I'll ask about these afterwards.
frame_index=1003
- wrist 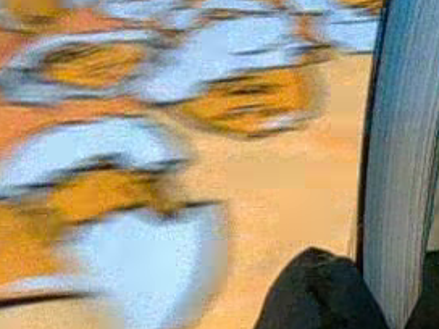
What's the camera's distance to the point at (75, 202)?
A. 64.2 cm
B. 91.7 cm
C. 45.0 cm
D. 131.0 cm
C. 45.0 cm
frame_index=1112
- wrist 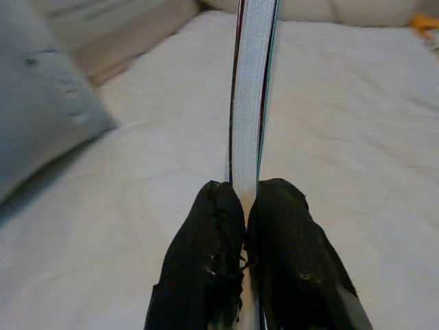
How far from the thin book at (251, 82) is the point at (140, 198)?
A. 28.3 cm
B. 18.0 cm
A. 28.3 cm
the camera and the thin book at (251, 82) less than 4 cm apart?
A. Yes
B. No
B. No
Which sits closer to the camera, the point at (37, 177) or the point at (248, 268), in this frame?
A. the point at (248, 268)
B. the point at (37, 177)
A. the point at (248, 268)
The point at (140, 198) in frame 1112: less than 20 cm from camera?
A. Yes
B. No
B. No
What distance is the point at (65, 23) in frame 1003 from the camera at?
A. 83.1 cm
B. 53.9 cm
A. 83.1 cm
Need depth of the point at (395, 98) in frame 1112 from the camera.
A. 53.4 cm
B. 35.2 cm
A. 53.4 cm
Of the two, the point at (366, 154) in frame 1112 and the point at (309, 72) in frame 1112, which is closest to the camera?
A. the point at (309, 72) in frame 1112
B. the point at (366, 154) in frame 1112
B. the point at (366, 154) in frame 1112
